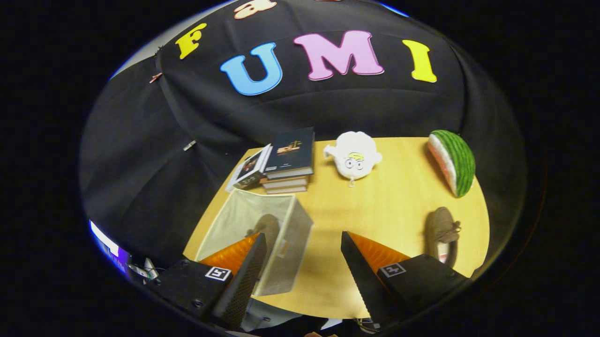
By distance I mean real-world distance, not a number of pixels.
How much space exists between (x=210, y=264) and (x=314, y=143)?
547mm

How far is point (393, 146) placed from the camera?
58.6 centimetres

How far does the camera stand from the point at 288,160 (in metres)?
0.51

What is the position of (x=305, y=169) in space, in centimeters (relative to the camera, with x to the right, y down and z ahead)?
(0.6, -1.8, 47.0)

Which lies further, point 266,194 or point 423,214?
point 266,194

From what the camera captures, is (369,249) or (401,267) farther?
(369,249)

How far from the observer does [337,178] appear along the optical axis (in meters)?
0.55

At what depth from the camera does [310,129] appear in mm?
635

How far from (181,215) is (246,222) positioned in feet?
2.56

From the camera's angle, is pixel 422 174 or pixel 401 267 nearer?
pixel 401 267

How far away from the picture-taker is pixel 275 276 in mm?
224

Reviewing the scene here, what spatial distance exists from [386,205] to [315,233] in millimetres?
228

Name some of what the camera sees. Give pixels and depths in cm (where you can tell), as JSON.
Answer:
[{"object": "watermelon-slice toy", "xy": [453, 161]}, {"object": "white plush toy", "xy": [354, 157], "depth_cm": 46.6}, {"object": "wooden table", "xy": [384, 206], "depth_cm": 40.5}, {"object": "clear storage box", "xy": [286, 243]}]

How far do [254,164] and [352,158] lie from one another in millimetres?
365

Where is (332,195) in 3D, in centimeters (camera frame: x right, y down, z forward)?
(9.3, 8.0, 49.3)

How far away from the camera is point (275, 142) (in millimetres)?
631

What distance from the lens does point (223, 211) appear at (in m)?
0.34

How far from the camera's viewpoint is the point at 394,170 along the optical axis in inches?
19.25
